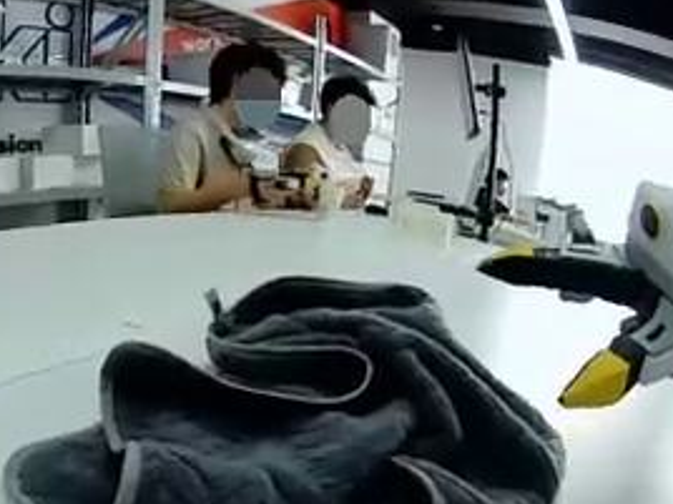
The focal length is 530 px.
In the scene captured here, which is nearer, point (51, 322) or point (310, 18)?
point (51, 322)

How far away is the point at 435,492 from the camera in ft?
0.790

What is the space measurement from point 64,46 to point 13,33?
0.302 metres

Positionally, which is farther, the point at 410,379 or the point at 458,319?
the point at 458,319

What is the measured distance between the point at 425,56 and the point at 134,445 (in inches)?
234.61

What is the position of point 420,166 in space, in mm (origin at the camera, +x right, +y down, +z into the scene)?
(933, -931, 5656)

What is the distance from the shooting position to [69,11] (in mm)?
2464

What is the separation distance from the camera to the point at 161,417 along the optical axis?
0.287 meters

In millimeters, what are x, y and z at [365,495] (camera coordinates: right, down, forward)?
(20, 123, 256)

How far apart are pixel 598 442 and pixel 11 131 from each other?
2766 mm

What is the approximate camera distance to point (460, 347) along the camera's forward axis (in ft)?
1.244

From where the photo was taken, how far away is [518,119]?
542.5 cm

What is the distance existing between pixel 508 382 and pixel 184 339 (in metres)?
0.326

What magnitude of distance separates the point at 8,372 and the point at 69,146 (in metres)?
2.237

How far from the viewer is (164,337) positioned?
46.1 centimetres

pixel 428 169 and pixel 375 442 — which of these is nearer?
pixel 375 442

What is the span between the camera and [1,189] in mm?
1949

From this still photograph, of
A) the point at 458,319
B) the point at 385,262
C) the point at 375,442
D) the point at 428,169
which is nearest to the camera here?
the point at 375,442

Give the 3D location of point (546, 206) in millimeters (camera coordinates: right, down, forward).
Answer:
(1465, -382, 3486)

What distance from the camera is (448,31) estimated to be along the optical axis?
518.5 cm

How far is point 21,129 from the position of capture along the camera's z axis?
2.366 metres

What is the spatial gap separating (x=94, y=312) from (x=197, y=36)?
10.365ft

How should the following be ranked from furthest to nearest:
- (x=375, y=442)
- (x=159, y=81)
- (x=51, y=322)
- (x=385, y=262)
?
(x=159, y=81), (x=385, y=262), (x=51, y=322), (x=375, y=442)
